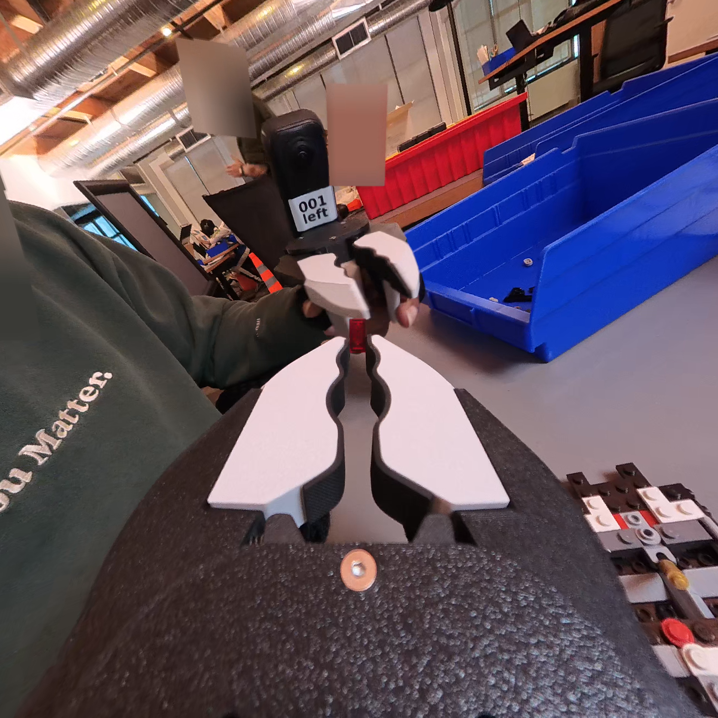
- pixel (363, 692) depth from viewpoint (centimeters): 4
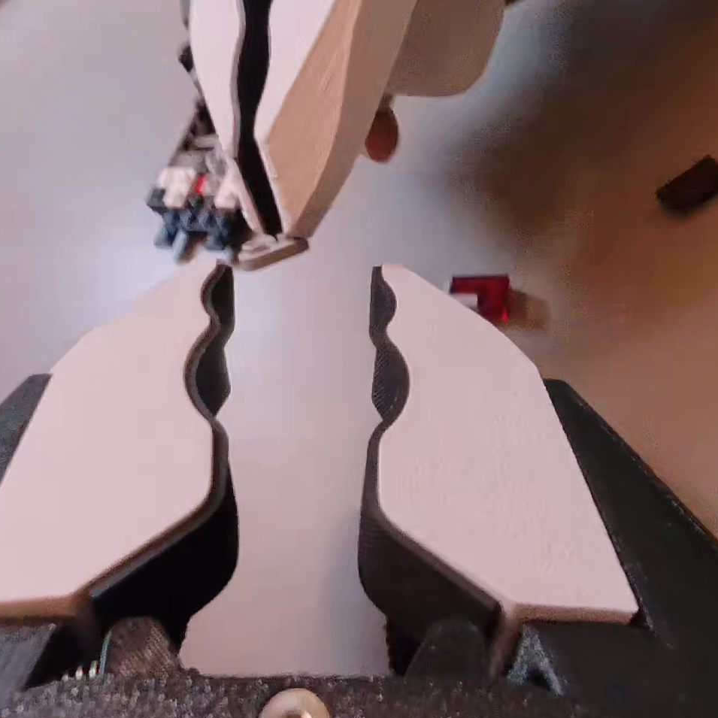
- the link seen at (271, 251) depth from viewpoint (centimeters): 13
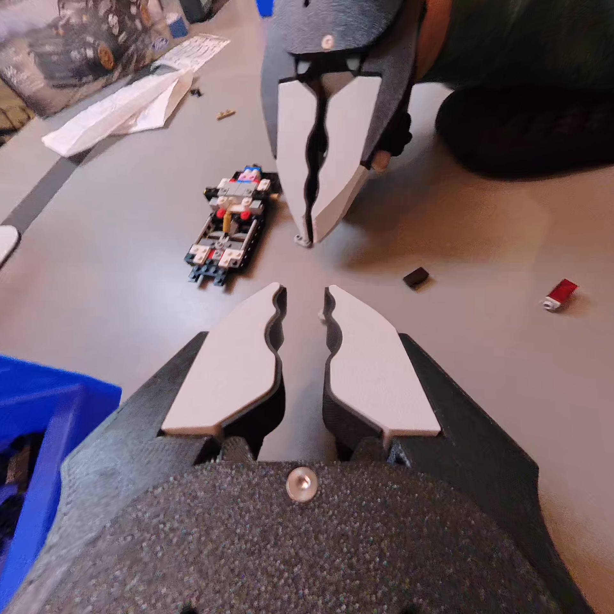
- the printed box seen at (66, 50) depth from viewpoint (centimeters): 39
